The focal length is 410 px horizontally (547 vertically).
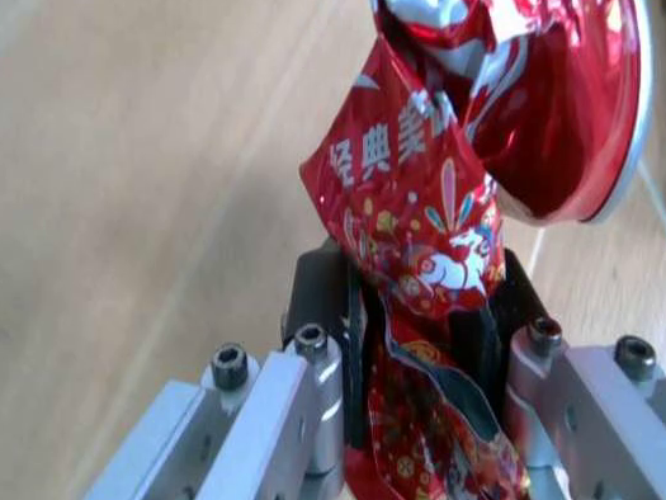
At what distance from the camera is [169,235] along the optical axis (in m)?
0.235

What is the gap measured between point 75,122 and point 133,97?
34mm

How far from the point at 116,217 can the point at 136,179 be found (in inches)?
0.77

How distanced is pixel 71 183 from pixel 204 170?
0.238 ft

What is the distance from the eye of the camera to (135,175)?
0.241 m

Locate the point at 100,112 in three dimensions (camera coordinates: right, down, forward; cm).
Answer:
(-13.6, -6.0, 24.7)

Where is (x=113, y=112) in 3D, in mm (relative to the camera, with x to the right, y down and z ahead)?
(-129, -61, 247)

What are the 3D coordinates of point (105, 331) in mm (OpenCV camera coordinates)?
(-118, 32, 220)

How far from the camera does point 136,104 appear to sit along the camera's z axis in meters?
0.249

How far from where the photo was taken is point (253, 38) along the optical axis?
255 mm

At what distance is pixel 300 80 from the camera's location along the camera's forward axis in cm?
24.9

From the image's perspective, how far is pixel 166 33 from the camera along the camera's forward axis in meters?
0.256

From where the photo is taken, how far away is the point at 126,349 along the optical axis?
0.716ft

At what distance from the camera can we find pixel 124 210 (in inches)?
9.29

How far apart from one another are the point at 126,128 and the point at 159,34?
0.161 feet

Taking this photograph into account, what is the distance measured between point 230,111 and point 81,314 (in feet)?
0.377

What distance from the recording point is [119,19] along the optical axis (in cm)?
25.7
